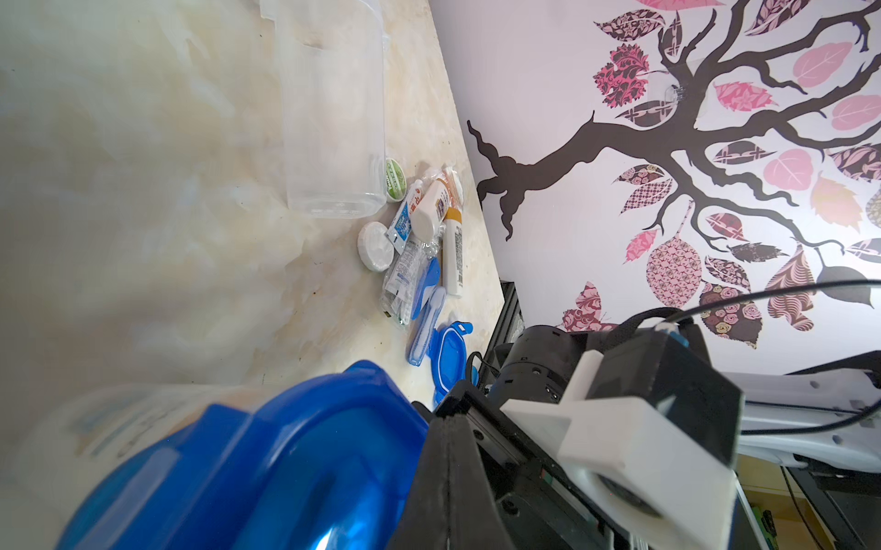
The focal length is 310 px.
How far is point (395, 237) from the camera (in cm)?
32.7
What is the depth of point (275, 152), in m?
0.226
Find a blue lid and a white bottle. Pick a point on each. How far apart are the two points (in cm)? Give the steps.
Blue lid: pixel (448, 352), depth ≈ 41.8 cm
White bottle: pixel (451, 264), depth ≈ 42.6 cm
Offset in the image plane ≈ 11.2 cm
Depth offset = 42.6 - 41.8 = 0.8 cm
Straight-line distance = √(offset in the image plane² + depth offset²) = √(11.2² + 0.8²) = 11.2 cm
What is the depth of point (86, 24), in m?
0.144
